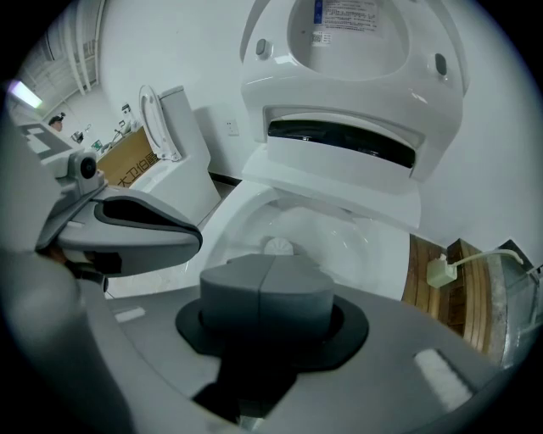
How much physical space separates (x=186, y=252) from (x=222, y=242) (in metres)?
0.159

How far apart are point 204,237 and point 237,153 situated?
0.609 m

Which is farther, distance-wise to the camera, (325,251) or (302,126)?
(325,251)

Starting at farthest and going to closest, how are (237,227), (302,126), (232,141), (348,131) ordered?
(232,141), (237,227), (302,126), (348,131)

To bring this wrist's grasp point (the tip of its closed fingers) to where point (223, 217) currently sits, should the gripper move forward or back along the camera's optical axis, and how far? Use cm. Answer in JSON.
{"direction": "forward", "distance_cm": 15.2}

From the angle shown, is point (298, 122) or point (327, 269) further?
point (327, 269)

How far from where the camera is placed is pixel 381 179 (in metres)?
0.187

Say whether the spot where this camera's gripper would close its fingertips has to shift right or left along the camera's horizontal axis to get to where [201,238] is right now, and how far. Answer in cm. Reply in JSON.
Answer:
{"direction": "left", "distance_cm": 5.4}

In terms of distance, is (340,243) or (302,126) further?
(340,243)

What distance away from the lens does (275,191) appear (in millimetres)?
307

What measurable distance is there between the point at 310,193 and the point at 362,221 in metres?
0.128

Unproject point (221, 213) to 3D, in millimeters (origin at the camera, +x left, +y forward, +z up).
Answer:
(113, 267, 3)

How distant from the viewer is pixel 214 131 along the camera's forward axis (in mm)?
624

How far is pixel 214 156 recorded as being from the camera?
0.800 metres

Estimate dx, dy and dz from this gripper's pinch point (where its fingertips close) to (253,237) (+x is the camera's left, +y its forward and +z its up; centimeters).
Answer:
(4.9, 23.7, -1.0)

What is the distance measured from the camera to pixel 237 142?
2.024 feet

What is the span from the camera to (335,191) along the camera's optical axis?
0.228m

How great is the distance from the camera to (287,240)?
38.6 centimetres

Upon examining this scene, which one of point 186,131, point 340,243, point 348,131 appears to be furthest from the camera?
point 186,131

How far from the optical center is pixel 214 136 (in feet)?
2.129

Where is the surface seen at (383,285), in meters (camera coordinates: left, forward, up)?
(-0.179, 0.154, -0.115)

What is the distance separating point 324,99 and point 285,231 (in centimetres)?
33.4

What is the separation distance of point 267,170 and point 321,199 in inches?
5.44

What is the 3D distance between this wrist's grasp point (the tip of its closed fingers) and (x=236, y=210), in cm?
18.6

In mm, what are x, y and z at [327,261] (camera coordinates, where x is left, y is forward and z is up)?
(-150, 333, -132)

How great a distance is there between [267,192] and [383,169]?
0.242 m

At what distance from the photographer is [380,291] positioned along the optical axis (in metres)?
0.151
